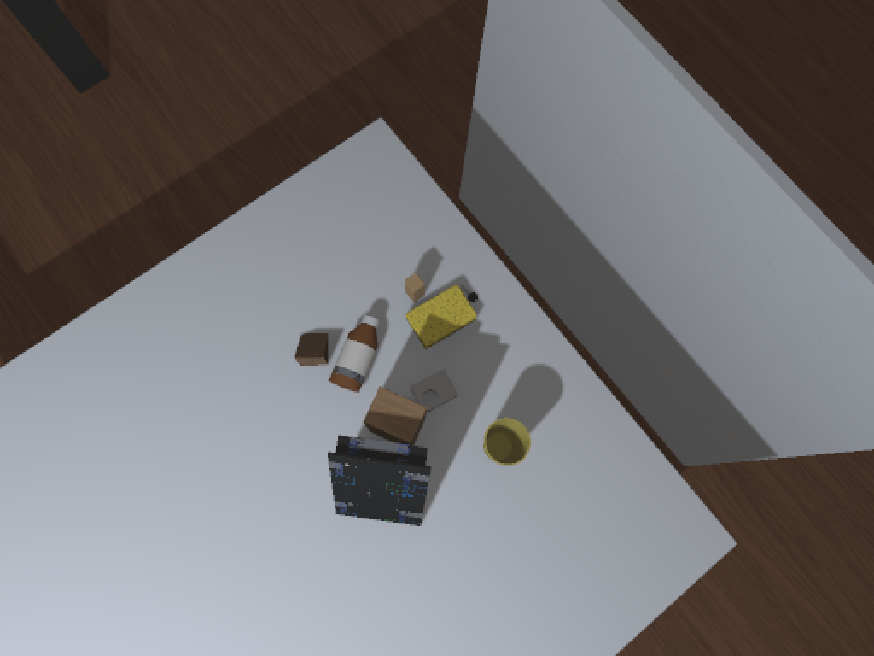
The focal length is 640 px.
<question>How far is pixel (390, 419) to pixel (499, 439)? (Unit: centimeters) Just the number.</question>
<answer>24.6</answer>
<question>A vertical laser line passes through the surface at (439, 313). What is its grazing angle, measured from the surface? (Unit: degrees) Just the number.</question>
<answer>90</answer>
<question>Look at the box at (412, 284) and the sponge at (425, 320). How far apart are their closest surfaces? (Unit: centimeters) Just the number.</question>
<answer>1.5</answer>
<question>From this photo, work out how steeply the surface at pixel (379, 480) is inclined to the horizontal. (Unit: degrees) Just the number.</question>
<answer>69</answer>
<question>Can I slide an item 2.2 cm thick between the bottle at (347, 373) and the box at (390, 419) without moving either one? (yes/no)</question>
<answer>yes</answer>
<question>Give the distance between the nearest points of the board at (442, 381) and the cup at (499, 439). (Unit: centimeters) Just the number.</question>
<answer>8.2</answer>
